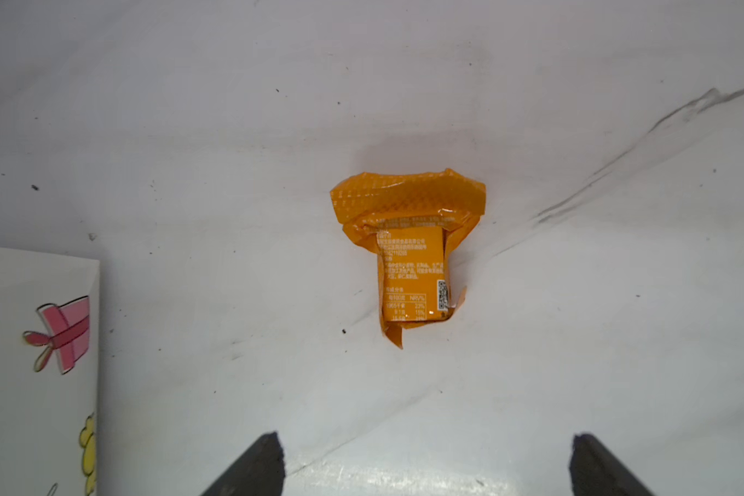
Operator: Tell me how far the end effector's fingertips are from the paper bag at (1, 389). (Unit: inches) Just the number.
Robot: 7.5
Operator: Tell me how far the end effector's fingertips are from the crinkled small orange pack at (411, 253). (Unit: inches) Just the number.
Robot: 3.5
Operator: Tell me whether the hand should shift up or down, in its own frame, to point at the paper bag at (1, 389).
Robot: down
